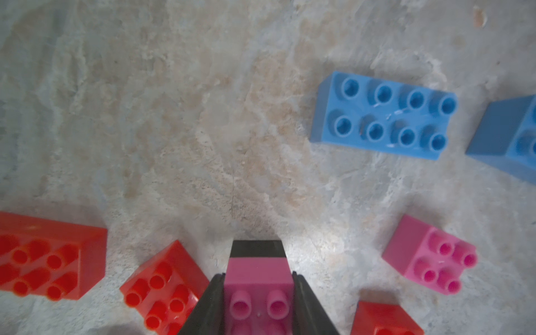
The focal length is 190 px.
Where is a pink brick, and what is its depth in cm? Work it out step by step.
Pixel: (428, 255)
Opposite edges: (418, 283), (442, 231)
Span in the image = sqrt((442 - 418)^2 + (283 - 231)^2) = 57 px
Actual span: about 3.0 cm
Distance = focal length * actual span / span in the image = 190 * 3.0 / 57 = 10.0 cm
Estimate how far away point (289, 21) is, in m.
0.09
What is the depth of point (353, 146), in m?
0.10
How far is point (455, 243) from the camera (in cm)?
10.1
